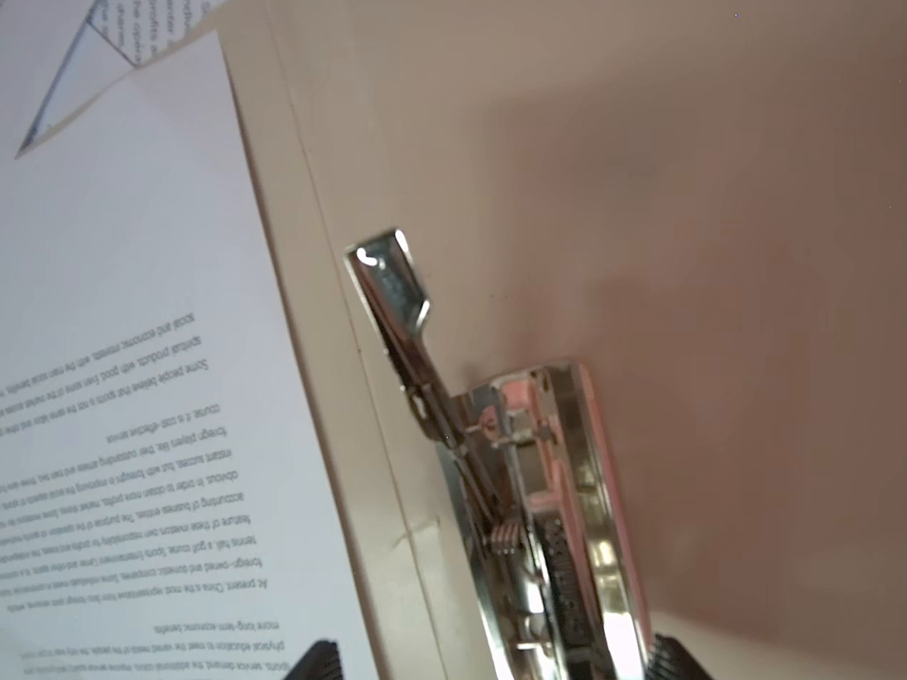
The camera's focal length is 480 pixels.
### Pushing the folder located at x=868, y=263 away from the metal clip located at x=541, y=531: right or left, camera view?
Right.

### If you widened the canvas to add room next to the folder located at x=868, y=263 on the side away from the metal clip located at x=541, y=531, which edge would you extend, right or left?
Right.

